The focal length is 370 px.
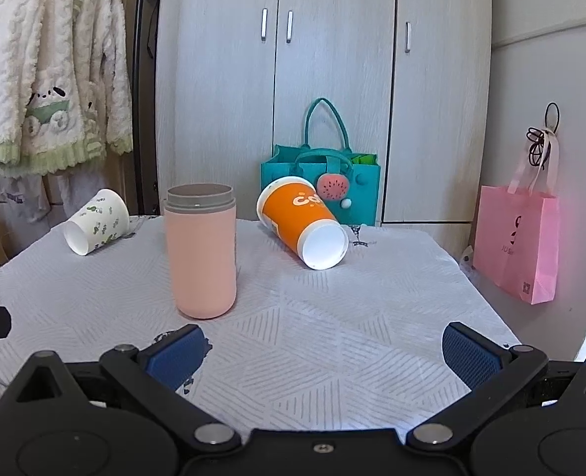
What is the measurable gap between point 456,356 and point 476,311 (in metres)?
0.261

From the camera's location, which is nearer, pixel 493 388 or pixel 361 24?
pixel 493 388

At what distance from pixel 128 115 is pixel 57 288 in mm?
732

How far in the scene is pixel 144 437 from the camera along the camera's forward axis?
53 mm

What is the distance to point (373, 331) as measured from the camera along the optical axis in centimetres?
30.9

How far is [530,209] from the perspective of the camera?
748 millimetres

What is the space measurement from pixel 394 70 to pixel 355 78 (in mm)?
122

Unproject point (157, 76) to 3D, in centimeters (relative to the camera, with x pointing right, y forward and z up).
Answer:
(-39.6, 94.3, 46.0)

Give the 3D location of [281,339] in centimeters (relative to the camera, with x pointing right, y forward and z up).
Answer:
(-1.0, 29.7, -8.3)

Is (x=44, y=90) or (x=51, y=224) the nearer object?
(x=44, y=90)

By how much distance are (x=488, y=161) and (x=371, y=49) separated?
0.533 m

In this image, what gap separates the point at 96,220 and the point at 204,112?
0.652 m

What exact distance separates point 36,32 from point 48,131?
0.229m

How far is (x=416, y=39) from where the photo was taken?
3.125ft

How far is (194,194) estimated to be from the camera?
1.059 feet

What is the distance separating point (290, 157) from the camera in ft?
3.163

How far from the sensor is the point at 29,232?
1201 millimetres

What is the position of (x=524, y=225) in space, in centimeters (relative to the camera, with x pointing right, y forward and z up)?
(56.0, 77.6, 3.2)

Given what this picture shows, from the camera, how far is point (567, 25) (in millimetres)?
614

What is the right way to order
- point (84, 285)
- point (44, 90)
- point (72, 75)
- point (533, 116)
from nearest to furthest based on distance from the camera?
point (84, 285)
point (44, 90)
point (72, 75)
point (533, 116)

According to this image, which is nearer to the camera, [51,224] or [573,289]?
[573,289]

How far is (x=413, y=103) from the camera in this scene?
102.1 centimetres

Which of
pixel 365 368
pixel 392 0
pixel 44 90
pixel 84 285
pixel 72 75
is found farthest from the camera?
pixel 392 0
